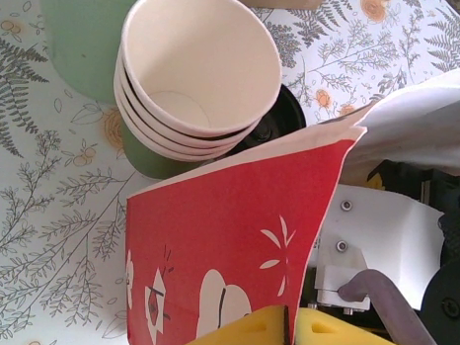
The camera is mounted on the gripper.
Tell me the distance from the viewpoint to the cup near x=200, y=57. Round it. Around 26cm.
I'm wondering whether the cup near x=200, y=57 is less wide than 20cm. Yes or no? yes
